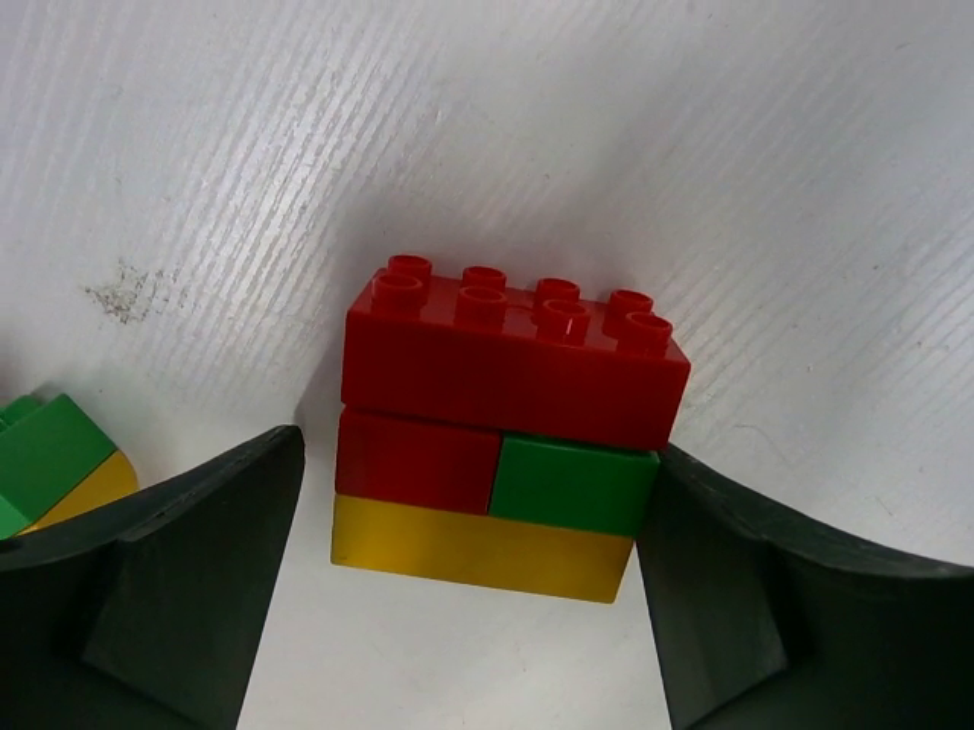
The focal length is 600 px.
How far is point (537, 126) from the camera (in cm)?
12.0
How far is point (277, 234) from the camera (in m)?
0.13
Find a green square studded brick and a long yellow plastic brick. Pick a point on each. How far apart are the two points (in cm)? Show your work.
Green square studded brick: at (550, 482), depth ≈ 12.2 cm
Long yellow plastic brick: at (376, 536), depth ≈ 12.9 cm
Gap in the image plane ≈ 3.9 cm
Depth gap = 12.9 - 12.2 = 0.7 cm
Total distance = √(gap in the image plane² + depth gap²) = √(3.9² + 0.7²) = 4.0 cm
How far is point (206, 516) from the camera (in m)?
0.10
